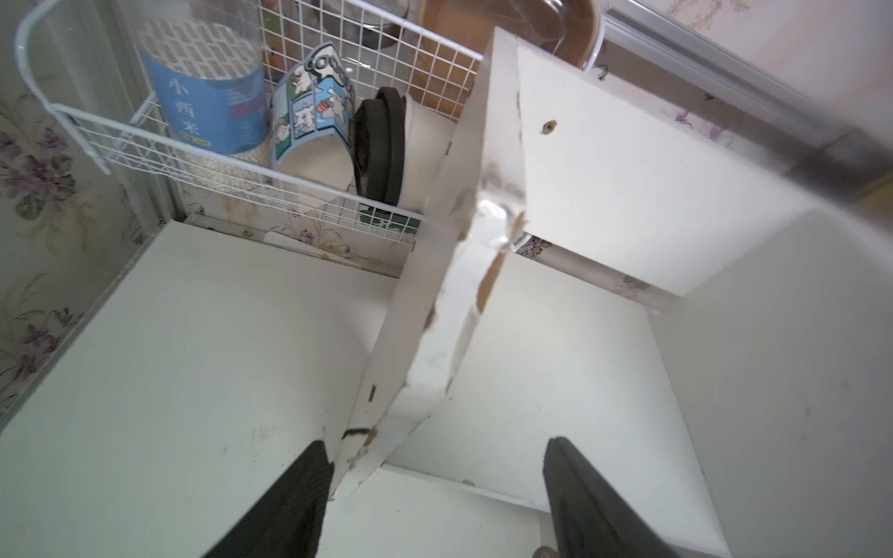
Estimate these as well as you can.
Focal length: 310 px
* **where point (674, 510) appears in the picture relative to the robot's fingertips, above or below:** below
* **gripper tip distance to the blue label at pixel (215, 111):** 8.2 inches
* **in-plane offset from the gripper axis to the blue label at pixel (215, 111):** 5.1 inches left, then 3.4 inches up
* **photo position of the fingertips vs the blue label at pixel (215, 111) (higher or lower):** lower
